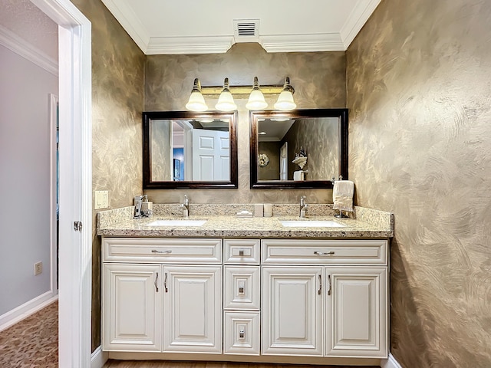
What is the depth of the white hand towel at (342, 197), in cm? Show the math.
Opposite edges: (343, 180), (343, 211)
Real size ≈ 25.0 cm
Size in the image = 211 - 180 = 31 px
Focal length ≈ 250 px
Distance = focal length * real size / size in the image = 250 * 25.0 / 31 = 201.6 cm
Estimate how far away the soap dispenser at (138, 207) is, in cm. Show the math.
Opposite edges: (138, 195), (137, 218)
Real size ≈ 18.7 cm
Size in the image = sqrt((138 - 137)^2 + (218 - 195)^2) = 23 px
Distance = focal length * real size / size in the image = 250 * 18.7 / 23 = 203.3 cm
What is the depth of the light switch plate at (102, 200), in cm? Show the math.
Opposite edges: (101, 190), (101, 209)
Real size ≈ 12.0 cm
Size in the image = 209 - 190 = 19 px
Distance = focal length * real size / size in the image = 250 * 12.0 / 19 = 157.9 cm
